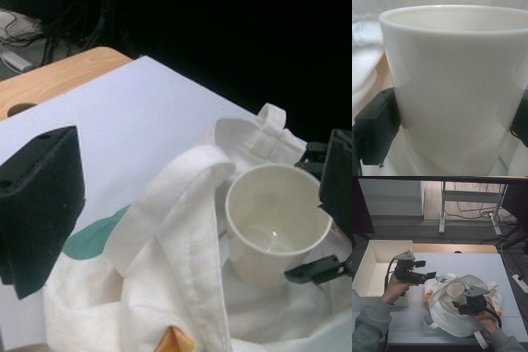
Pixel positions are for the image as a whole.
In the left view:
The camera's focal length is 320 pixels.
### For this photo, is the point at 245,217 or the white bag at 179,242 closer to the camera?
the white bag at 179,242

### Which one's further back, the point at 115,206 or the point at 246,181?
the point at 115,206

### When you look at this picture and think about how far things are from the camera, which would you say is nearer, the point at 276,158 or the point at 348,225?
the point at 348,225

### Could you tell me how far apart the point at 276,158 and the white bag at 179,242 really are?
18.6 centimeters

